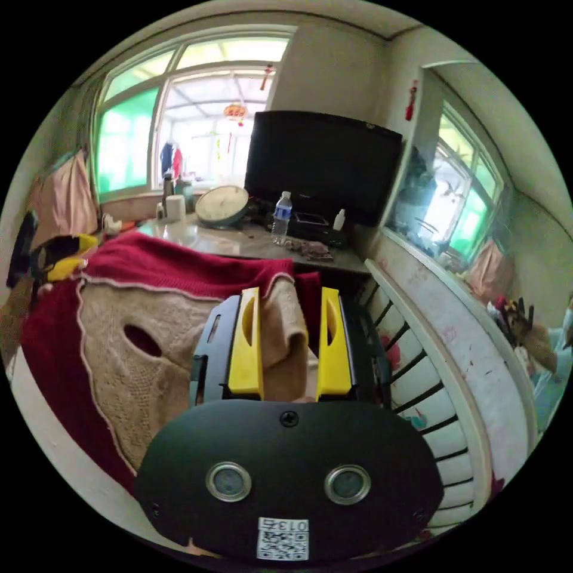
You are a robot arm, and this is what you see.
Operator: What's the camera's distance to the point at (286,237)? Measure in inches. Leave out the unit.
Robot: 35.1
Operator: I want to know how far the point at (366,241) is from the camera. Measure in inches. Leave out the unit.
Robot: 39.5
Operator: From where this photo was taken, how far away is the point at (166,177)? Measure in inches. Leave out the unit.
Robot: 33.6
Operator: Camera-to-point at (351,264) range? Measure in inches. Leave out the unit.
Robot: 33.7
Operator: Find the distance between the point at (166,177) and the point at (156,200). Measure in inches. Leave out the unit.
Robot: 12.0
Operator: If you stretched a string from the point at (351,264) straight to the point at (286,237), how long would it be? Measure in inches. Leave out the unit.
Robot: 15.1
